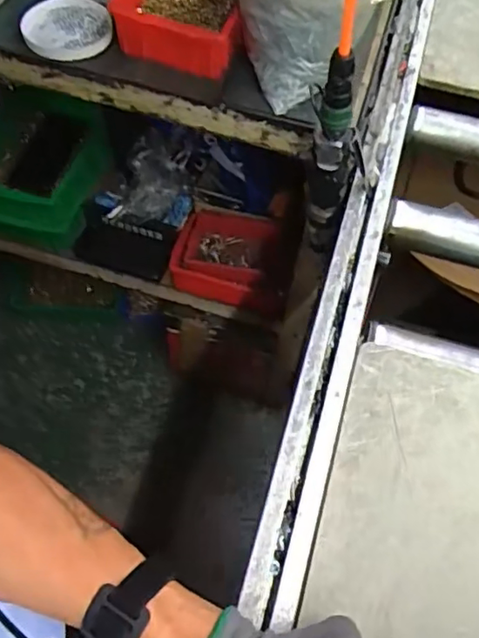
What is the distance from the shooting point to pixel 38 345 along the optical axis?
1.292 m

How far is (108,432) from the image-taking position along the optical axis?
4.020ft

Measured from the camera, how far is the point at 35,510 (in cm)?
36.9

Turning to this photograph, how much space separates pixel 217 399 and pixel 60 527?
868 mm

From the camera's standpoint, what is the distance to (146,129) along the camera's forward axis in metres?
0.939

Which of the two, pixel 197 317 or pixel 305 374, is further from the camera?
pixel 197 317

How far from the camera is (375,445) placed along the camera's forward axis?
452 mm

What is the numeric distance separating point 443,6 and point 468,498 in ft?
2.070

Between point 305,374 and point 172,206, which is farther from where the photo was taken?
point 172,206

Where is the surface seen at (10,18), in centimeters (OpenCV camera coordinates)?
(-26.3, -34.4, 63.9)

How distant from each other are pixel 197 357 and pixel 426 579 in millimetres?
778

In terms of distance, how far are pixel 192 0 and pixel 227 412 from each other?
2.649 feet

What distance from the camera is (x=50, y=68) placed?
615 millimetres

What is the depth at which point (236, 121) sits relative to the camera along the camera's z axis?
60.5cm

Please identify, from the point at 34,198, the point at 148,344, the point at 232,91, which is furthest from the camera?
the point at 148,344

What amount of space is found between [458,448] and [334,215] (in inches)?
10.87

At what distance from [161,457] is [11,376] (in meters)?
0.393

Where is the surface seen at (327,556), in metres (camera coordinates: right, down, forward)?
(0.063, 0.171, 0.415)

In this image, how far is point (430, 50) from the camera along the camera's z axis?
67.0cm

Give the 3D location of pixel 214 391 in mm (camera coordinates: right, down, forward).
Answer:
(-54, 156, 1236)

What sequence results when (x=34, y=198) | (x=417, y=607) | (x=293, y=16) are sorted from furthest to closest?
(x=34, y=198), (x=293, y=16), (x=417, y=607)

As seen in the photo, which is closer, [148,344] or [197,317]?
[197,317]

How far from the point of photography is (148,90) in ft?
1.984
